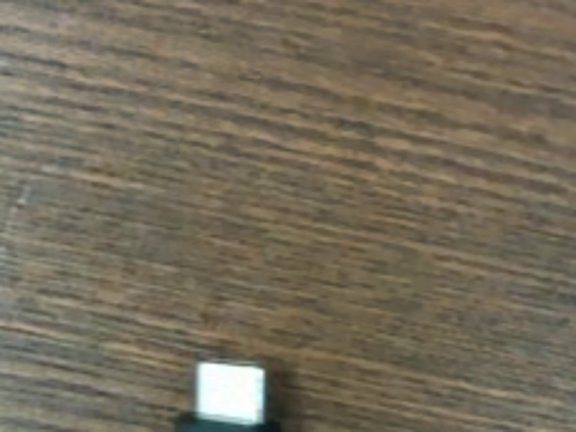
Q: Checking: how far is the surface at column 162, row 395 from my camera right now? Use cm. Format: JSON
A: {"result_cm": 9.3}
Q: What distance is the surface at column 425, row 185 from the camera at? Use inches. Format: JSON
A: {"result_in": 3.7}
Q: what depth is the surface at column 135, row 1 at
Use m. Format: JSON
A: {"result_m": 0.093}
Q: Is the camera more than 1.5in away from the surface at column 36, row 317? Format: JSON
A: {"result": true}
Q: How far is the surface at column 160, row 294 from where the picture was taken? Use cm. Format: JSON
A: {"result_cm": 9.3}
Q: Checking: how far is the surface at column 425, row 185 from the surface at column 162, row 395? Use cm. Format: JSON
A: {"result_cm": 3.9}
